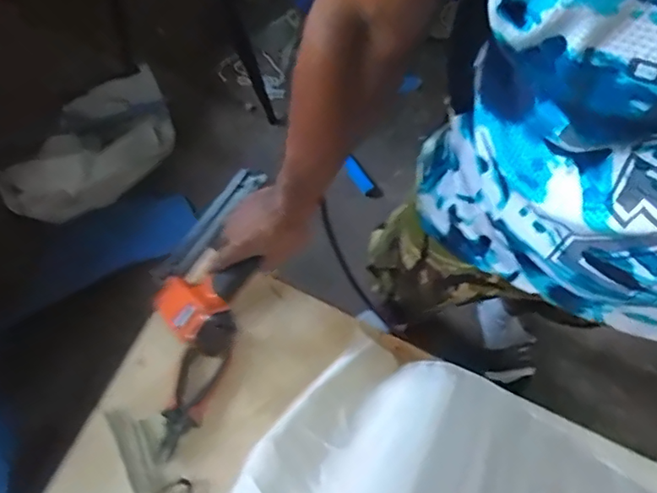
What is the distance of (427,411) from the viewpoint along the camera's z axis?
600 mm

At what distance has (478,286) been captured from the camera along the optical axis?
602 mm

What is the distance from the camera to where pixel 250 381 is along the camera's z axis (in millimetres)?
720

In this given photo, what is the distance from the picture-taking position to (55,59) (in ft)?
4.461

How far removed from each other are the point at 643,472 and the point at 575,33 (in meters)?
0.642

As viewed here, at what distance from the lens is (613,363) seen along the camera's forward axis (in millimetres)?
1245

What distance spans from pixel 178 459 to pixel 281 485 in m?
0.220

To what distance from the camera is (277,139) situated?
1.557 metres

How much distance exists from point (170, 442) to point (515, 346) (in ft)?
2.660

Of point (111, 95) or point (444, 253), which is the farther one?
point (111, 95)

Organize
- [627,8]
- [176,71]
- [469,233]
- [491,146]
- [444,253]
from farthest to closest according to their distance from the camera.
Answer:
[176,71], [444,253], [469,233], [491,146], [627,8]

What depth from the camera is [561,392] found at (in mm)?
1209

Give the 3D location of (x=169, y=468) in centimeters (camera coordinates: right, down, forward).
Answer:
(-20.0, 28.0, 67.9)

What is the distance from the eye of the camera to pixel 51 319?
1323 millimetres

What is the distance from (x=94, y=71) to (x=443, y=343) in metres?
1.204

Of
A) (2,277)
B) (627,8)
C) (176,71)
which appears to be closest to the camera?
(627,8)

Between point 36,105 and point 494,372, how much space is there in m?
1.336

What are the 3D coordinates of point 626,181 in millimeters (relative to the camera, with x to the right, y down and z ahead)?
(175, -38, 317)

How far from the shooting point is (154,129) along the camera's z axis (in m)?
1.350

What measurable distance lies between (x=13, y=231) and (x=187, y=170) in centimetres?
43.9

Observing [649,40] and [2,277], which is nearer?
[649,40]

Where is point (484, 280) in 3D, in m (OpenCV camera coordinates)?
(0.170, 0.037, 0.588)
